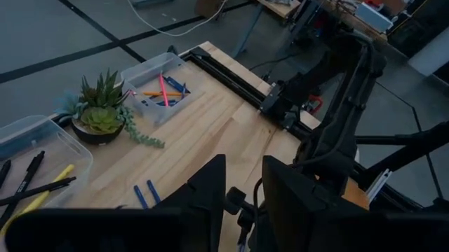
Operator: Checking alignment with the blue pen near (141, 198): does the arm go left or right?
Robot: left
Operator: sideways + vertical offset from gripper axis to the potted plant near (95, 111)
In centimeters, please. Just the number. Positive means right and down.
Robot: -26.5, 6.5
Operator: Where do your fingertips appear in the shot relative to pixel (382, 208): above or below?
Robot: above
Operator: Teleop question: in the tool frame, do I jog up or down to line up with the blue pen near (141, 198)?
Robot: down
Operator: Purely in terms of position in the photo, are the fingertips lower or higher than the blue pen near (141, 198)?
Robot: higher
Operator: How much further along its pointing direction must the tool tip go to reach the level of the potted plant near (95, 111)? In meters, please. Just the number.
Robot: 0.326
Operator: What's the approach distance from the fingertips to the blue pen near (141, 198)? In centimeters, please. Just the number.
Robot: 27.4
